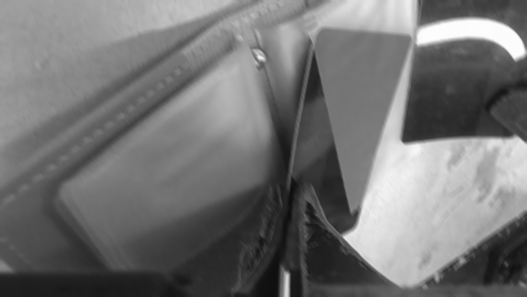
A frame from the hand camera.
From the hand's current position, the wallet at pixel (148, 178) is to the left.
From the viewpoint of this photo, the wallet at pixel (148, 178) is 12 cm away.
